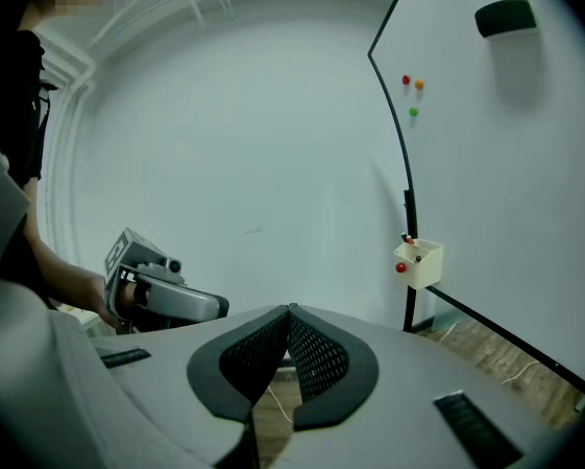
Going by depth from the camera, is the point at (223, 159) the nearer one relative to the marker at pixel (407, 238)? Answer: No
The point at (196, 271) is how far from the camera? Reply in plain English. Answer: 88.6 centimetres, roughly.
So how far away from us is the point at (319, 138) in this picture? Reply in plain English. Answer: 80.4 centimetres.
From the viewpoint of this shot, is the point at (265, 91) under 130 centimetres away? Answer: Yes
